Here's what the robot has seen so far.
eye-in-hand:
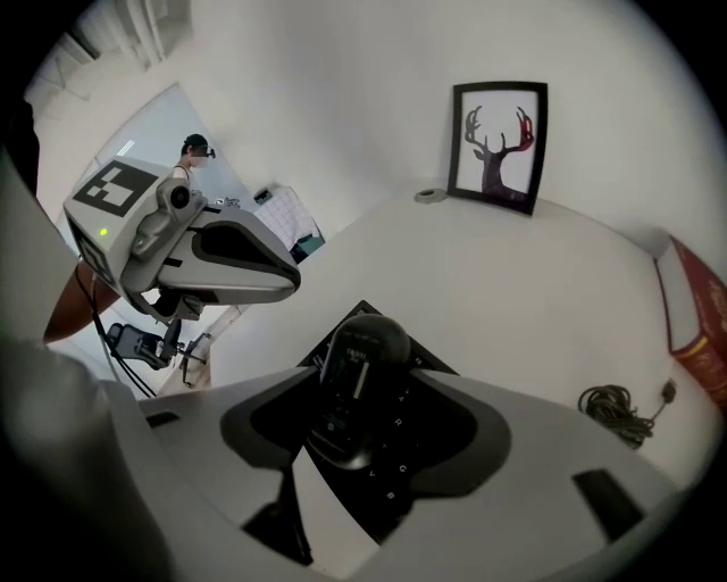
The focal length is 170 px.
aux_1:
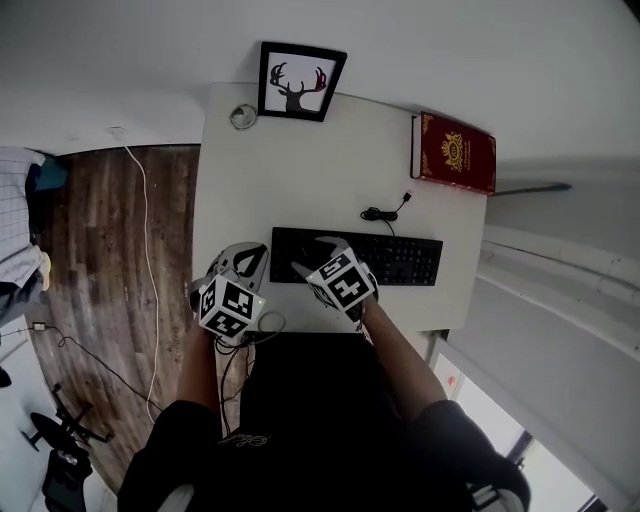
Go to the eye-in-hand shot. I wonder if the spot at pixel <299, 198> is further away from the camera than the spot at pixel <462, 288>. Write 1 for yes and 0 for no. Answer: 1
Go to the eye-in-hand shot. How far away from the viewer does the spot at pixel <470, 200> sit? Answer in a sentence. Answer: In camera coordinates, the spot at pixel <470, 200> has a depth of 10.0 in.
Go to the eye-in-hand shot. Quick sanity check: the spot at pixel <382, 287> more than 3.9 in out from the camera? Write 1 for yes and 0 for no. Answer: 1
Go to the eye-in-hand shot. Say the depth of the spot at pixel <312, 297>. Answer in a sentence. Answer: In camera coordinates, the spot at pixel <312, 297> has a depth of 9.2 in.
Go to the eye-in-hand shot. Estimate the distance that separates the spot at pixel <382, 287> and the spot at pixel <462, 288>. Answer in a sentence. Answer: Measured in 3D, the distance from the spot at pixel <382, 287> to the spot at pixel <462, 288> is 3.5 in.
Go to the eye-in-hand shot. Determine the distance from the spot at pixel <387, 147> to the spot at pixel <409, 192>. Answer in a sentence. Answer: Going straight from the spot at pixel <387, 147> to the spot at pixel <409, 192> covers 6.6 in.
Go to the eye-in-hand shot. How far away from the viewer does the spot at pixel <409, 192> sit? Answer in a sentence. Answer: Looking through the camera, the spot at pixel <409, 192> is about 13.5 in away.
